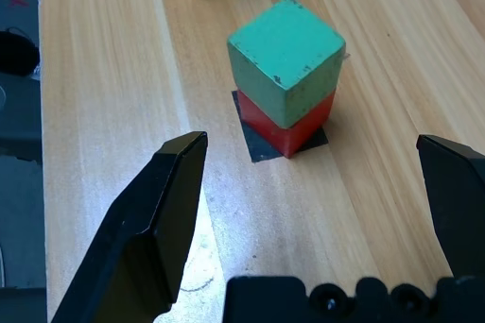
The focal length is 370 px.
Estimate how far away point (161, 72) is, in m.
0.256
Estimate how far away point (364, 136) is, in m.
0.233
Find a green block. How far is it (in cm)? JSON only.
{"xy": [286, 44], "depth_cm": 17.4}
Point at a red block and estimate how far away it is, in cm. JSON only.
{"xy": [268, 124], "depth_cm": 21.0}
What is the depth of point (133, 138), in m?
0.232
